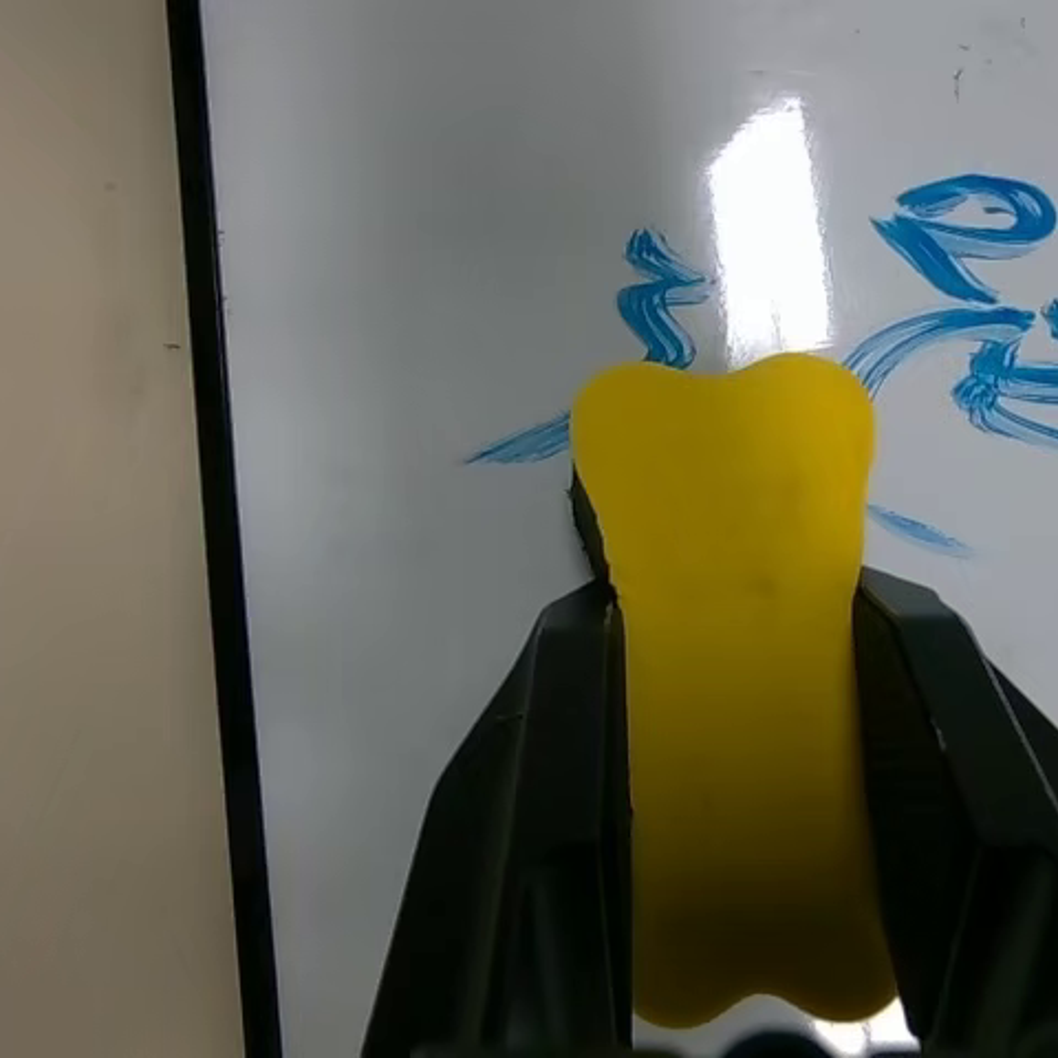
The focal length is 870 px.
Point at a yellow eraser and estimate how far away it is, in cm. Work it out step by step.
Location: (737, 726)
Edges: (720, 375), (744, 996)
Size in the image = √((744 - 720)² + (996 - 375)²) = 621 px
Actual size ≈ 6.0 cm
Depth = focal length · actual size / size in the image = 870 · 6.0 / 621 = 8.4 cm
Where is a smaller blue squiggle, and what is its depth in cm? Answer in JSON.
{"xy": [660, 294], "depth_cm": 11.5}
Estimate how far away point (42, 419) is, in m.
0.112
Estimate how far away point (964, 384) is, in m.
0.114
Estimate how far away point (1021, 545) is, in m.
0.113
